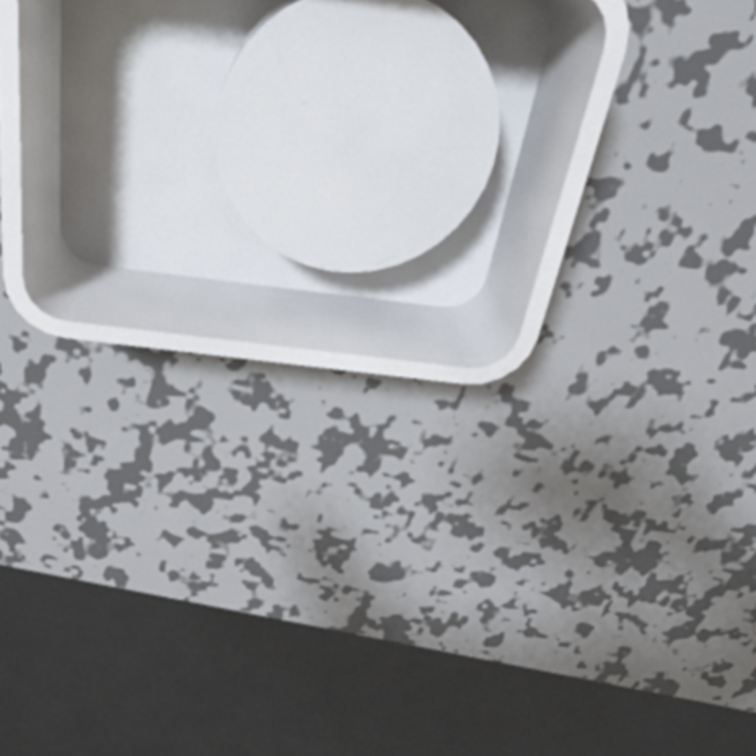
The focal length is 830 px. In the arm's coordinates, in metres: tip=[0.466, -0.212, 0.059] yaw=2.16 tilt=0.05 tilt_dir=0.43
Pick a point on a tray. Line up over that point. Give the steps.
Tray: pixel (165, 217)
Going straight down, the gripper lands at: (330, 242)
Error right in the picture ≈ -0.040 m
Error up in the picture ≈ 0.000 m
Picture right, in the arm's axes = (cos(yaw), sin(yaw)) = (cos(2.16), sin(2.16)) = (-0.556, 0.831)
Picture up, in the arm's axes = (-sin(yaw), cos(yaw)) = (-0.831, -0.556)
Move = error right × picture right + error up × picture up = -0.040 × (-0.556, 0.831) + 0.000 × (-0.831, -0.556) = (0.022, -0.033) m
Target = tip + move = (0.466, -0.212) + (0.022, -0.033) = (0.488, -0.245) m
Length of the move = √(0.022² + (-0.033)²) = 0.040 m
Lined up before moving (within 0.02 m)? 0.040 ≥ 0.02, so no
